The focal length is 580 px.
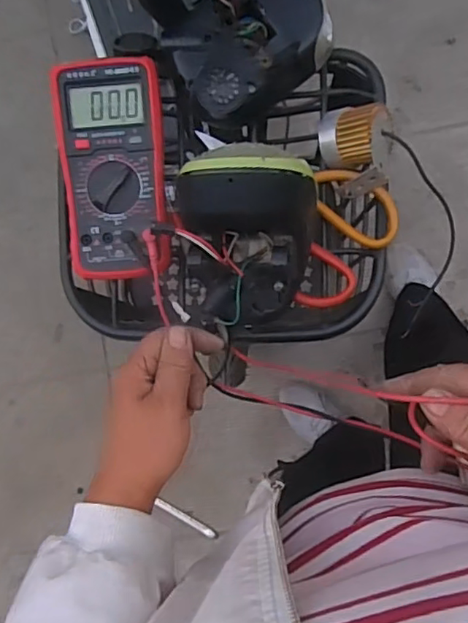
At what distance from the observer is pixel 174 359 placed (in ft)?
1.26

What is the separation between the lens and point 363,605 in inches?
8.32

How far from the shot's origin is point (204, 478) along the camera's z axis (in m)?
1.31

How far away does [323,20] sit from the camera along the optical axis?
498 mm

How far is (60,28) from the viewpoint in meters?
1.41

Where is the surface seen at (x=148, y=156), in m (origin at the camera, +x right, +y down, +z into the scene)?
(-0.074, -0.134, 0.500)

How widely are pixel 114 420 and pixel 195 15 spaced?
34.8 cm

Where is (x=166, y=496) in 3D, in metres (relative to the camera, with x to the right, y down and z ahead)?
(-0.151, 0.417, 1.281)

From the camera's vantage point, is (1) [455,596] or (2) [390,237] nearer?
(1) [455,596]

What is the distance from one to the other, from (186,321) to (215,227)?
104 millimetres

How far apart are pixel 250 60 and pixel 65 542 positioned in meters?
0.40

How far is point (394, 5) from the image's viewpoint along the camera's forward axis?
1267 millimetres

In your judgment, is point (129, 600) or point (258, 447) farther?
point (258, 447)

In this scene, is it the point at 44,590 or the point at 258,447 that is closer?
the point at 44,590

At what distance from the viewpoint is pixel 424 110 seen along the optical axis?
1.24 m

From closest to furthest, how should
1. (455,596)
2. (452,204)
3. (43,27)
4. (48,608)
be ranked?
(455,596)
(48,608)
(452,204)
(43,27)

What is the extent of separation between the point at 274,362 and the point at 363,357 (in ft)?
0.65

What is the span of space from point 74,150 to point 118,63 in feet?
0.27

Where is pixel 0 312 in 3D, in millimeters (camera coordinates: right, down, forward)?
(-571, 3, 1395)

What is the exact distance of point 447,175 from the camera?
1.24 m

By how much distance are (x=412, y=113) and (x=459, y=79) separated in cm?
13.1

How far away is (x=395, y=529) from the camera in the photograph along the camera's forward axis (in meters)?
0.30

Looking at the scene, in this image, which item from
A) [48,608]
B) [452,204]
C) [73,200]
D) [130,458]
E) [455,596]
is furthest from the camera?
[452,204]
